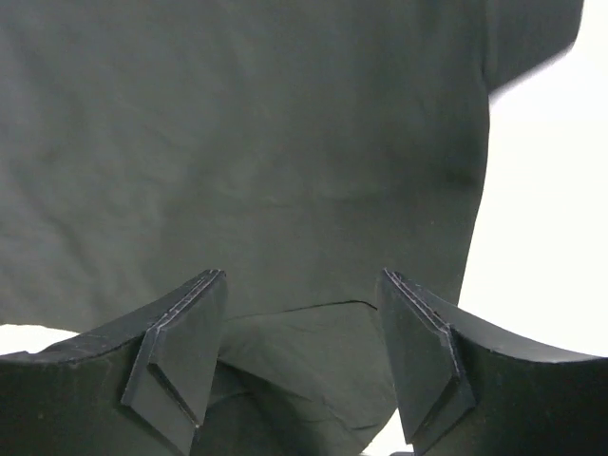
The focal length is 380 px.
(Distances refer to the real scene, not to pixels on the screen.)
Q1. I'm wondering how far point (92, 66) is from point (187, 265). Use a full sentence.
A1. In the real scene, point (187, 265) and point (92, 66) are separated by 5.2 in, point to point.

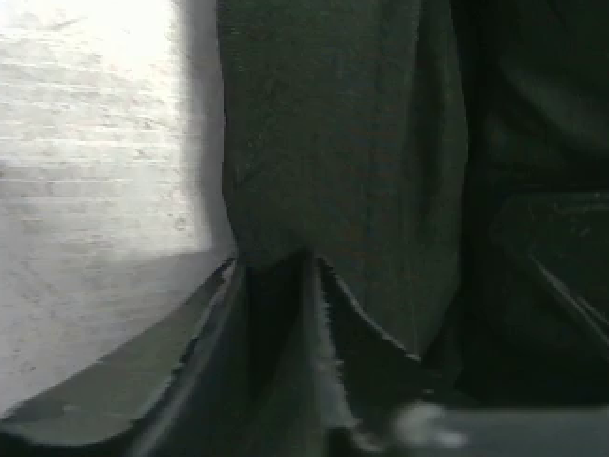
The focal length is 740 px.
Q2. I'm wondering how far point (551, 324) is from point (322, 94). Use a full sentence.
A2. In the real scene, point (322, 94) and point (551, 324) are separated by 2.9 in, point to point.

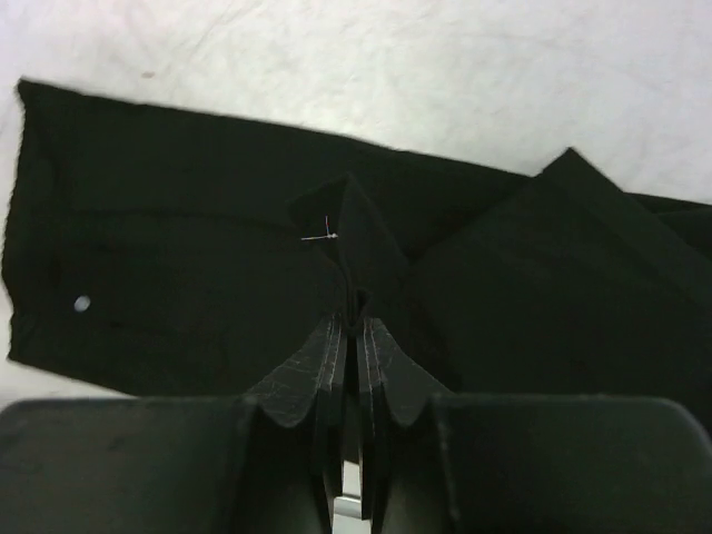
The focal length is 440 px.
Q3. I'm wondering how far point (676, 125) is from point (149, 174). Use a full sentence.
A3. In the real scene, point (149, 174) and point (676, 125) are separated by 16.8 in, point to point.

